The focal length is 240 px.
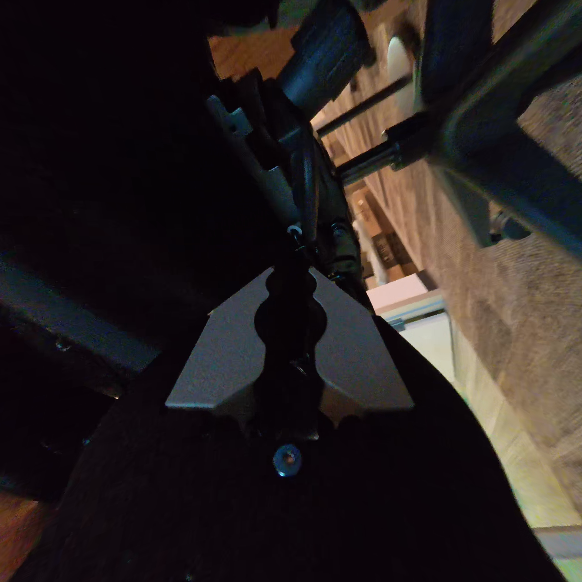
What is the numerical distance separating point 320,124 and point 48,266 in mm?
2872

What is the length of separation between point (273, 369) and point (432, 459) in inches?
4.37

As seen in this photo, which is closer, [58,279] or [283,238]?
[58,279]

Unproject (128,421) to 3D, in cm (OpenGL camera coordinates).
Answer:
(-4.0, -3.2, -6.0)

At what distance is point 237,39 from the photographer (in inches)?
18.63

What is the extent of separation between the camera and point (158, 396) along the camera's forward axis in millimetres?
65

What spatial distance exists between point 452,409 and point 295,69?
6.09 inches

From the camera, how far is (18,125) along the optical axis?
0.090 metres

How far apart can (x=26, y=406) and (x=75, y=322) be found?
16.8cm

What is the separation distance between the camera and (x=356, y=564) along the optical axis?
0.038 meters

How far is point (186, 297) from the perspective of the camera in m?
0.133

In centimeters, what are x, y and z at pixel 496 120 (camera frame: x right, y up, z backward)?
(18.9, 15.7, -22.5)

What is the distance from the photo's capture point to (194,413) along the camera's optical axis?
0.062 m

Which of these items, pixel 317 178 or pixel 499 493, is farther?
pixel 317 178

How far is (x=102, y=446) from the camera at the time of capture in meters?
0.055

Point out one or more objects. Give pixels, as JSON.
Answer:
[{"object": "dark cord", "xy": [310, 188]}]

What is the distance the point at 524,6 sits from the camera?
34.5cm

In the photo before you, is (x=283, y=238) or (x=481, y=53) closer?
(x=283, y=238)
